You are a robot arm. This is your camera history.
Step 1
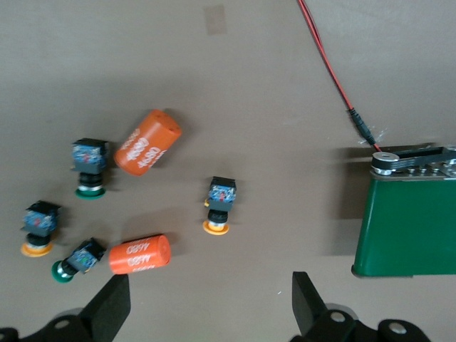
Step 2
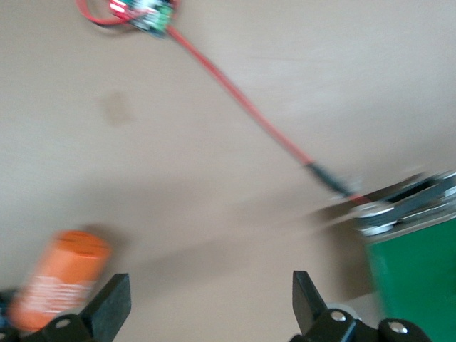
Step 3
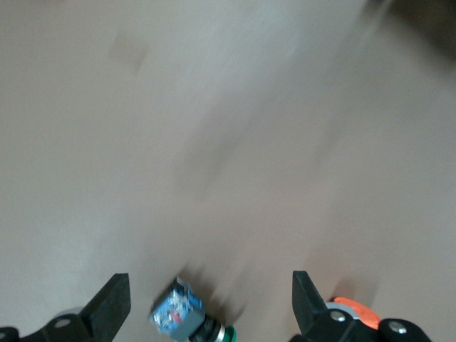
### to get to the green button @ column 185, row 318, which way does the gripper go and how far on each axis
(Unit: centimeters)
2.7cm left, 6.7cm down and 6.5cm forward in the hand's frame.

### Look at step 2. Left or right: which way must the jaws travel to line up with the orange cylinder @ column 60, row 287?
Left!

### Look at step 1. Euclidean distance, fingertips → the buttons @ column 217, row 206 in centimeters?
Looks like 22.2cm.

